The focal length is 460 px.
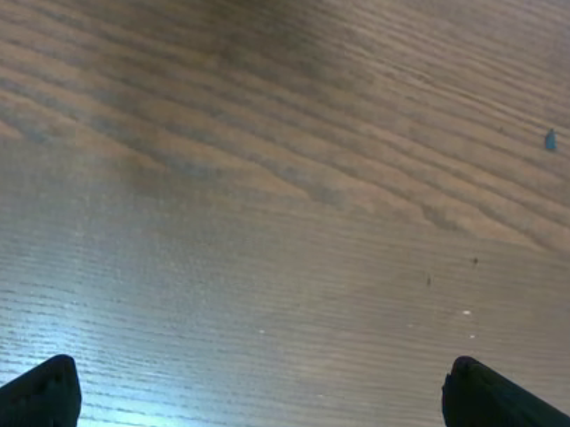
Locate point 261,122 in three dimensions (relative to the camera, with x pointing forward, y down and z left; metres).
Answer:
(0.267, -0.053, 0.015)

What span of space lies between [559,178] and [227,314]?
0.842 feet

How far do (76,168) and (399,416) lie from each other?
254 millimetres

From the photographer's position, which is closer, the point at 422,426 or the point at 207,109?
the point at 207,109

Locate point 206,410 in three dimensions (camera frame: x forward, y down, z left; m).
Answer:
(0.261, 0.115, 0.046)

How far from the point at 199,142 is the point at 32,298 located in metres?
0.122

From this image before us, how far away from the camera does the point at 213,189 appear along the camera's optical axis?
259mm

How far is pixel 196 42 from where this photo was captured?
0.254m

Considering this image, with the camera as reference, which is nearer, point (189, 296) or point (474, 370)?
point (474, 370)

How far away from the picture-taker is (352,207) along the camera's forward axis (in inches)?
11.28

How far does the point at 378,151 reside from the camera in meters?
0.291

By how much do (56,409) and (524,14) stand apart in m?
0.363

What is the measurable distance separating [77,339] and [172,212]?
8.6cm

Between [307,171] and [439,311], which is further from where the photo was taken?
[439,311]

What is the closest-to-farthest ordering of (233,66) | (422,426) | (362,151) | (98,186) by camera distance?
(98,186) → (233,66) → (362,151) → (422,426)

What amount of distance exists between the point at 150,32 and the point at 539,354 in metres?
0.340

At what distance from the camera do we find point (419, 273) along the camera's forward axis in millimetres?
303

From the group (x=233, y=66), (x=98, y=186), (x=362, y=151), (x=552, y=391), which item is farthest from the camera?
(x=552, y=391)

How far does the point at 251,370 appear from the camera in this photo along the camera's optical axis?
26.9cm

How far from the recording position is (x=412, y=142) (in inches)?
11.76

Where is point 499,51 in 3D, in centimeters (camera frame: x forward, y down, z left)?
(31.8, -11.0, -14.5)

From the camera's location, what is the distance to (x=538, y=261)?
0.334 metres

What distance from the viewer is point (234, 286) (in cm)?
26.4
